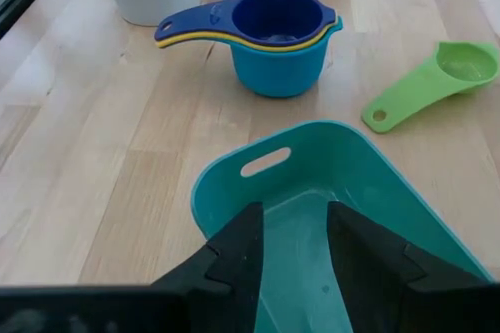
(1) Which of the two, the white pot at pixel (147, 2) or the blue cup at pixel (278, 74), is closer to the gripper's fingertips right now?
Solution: the blue cup
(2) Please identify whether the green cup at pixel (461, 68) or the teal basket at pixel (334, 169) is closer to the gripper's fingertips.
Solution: the teal basket
